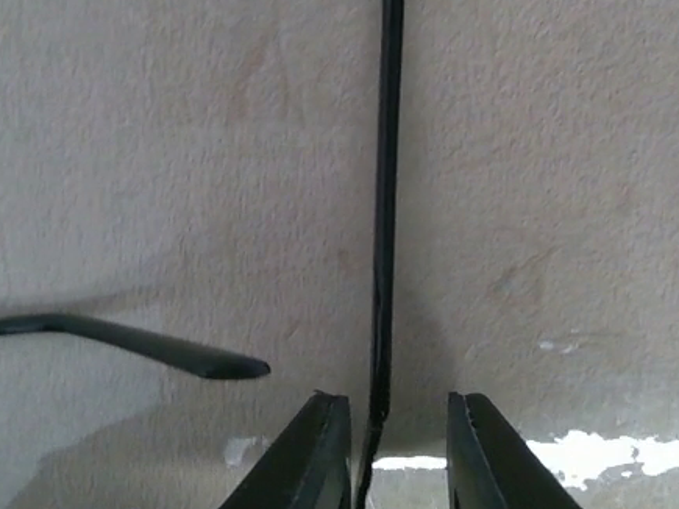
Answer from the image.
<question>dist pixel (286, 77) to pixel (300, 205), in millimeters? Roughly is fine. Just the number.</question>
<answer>19</answer>
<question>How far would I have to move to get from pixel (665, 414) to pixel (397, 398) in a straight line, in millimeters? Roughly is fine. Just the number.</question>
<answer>44</answer>
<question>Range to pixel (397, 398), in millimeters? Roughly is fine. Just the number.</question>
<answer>101</answer>
